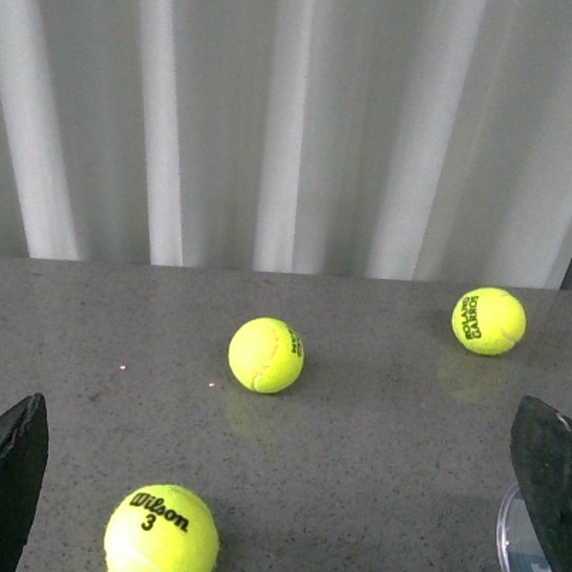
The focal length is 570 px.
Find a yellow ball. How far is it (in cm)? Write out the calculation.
Position in the image: (161, 541)
Edge pixels: (104, 544), (218, 544)
Apparent size = 218 - 104 = 114 px
Actual size ≈ 6.8 cm
Distance = focal length * actual size / apparent size = 570 * 6.8 / 114 = 34.0 cm
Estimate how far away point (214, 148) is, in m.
0.65
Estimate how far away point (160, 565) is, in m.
0.32
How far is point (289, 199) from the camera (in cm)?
66.6
